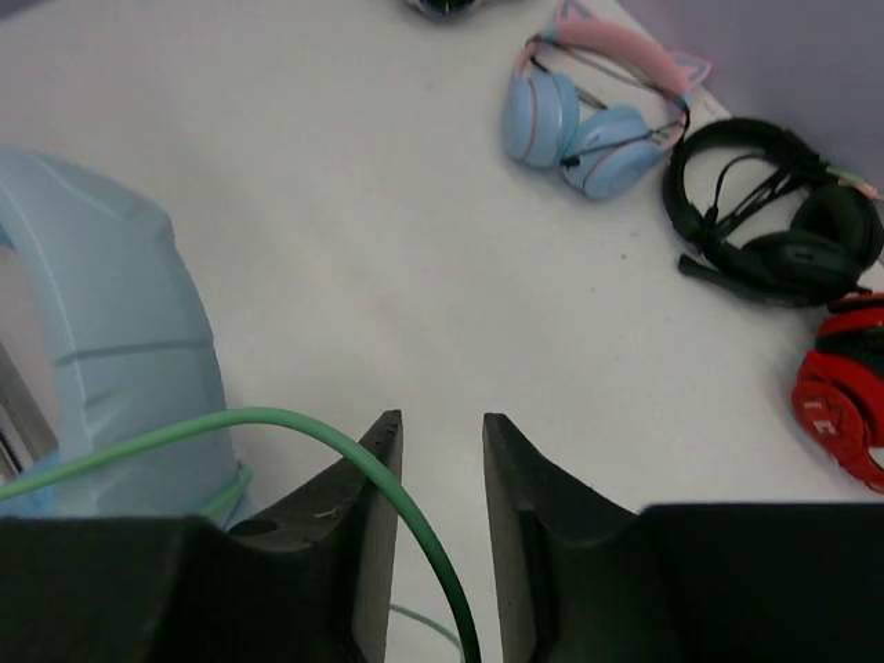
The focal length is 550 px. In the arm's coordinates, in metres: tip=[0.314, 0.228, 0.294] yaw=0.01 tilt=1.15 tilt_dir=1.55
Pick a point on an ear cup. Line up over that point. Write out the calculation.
Ear cup: pixel (612, 138)
Going straight down, the gripper lands at: (421, 477)
Offset right in the picture ≈ 0.158 m
Offset up in the picture ≈ 0.270 m
Picture right, in the arm's axes = (cos(yaw), sin(yaw)) = (cos(0.01), sin(0.01)) = (1.000, 0.010)
Picture up, in the arm's axes = (-sin(yaw), cos(yaw)) = (-0.010, 1.000)
Move = offset right * picture right + offset up * picture up = 0.158 * (1.000, 0.010) + 0.270 * (-0.010, 1.000) = (0.155, 0.272) m
Goal = tip + move = (0.314, 0.228) + (0.155, 0.272) = (0.469, 0.500) m
Length of the move = sqrt(0.155^2 + 0.272^2) = 0.313 m
Lined up to begin with (within 0.02 m)? 0.313 >= 0.02, so no
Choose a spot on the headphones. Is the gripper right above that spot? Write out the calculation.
Headphones: pixel (811, 263)
Going straight down, the gripper lands at: (421, 477)
Offset right in the picture ≈ 0.320 m
Offset up in the picture ≈ 0.165 m
Picture right, in the arm's axes = (cos(yaw), sin(yaw)) = (cos(0.01), sin(0.01)) = (1.000, 0.010)
Picture up, in the arm's axes = (-sin(yaw), cos(yaw)) = (-0.010, 1.000)
Move = offset right * picture right + offset up * picture up = 0.320 * (1.000, 0.010) + 0.165 * (-0.010, 1.000) = (0.318, 0.168) m
Goal = tip + move = (0.314, 0.228) + (0.318, 0.168) = (0.632, 0.396) m
Length of the move = sqrt(0.318^2 + 0.168^2) = 0.360 m
Lined up (within 0.02 m)? 0.360 >= 0.02, so no
